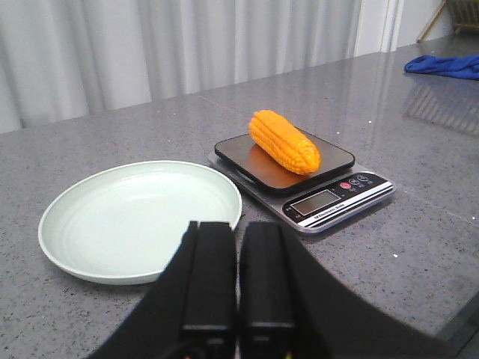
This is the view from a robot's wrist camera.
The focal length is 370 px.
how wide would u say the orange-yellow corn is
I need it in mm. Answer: about 47 millimetres
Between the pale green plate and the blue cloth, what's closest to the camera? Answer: the pale green plate
